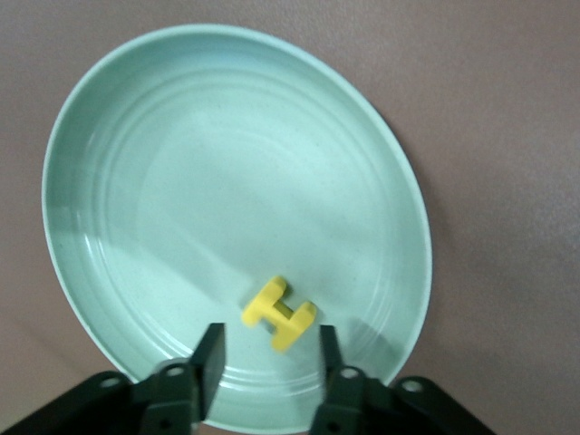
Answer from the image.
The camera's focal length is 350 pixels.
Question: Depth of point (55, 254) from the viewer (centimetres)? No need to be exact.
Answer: 19 cm

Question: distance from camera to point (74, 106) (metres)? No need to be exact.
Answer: 0.17 m

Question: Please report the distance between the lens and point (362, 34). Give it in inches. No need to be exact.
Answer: 6 in

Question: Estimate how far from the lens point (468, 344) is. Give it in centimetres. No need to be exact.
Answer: 17 cm

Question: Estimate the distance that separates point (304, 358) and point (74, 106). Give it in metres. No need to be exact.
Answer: 0.17 m

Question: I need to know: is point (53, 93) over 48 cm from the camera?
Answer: No

